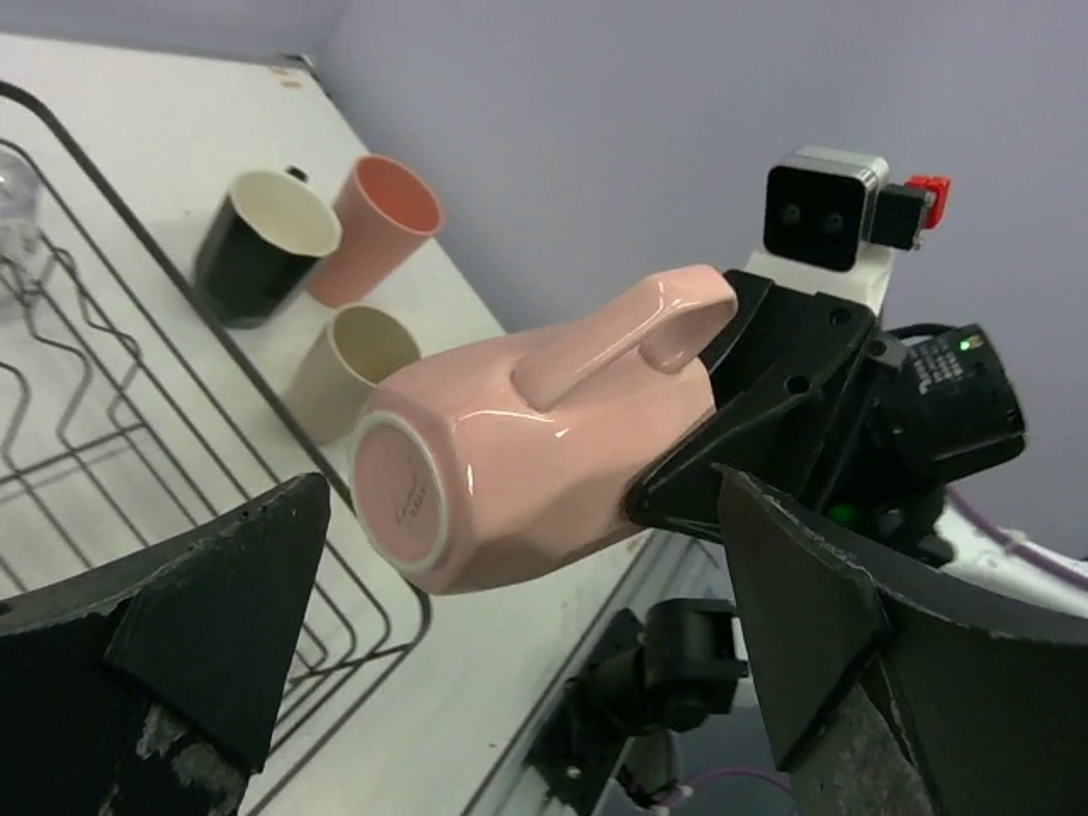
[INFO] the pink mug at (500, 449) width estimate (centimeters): 7
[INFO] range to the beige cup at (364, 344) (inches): 21
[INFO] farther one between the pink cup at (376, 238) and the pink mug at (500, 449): pink cup
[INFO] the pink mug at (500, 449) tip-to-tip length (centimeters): 12
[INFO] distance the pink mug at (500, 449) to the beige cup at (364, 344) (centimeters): 38
